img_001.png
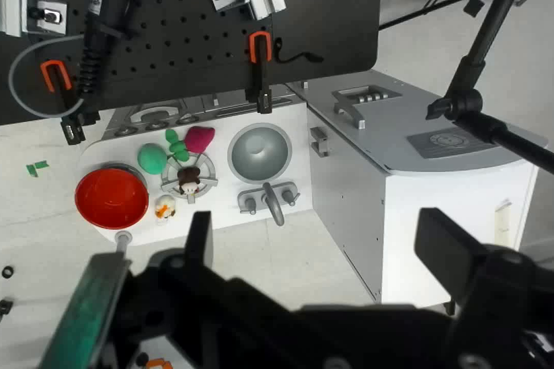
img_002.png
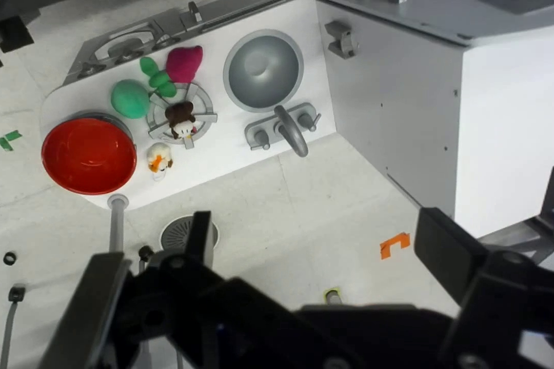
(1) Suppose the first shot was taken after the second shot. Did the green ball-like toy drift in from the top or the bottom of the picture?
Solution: The top
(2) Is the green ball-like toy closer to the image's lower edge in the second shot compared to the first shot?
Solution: No
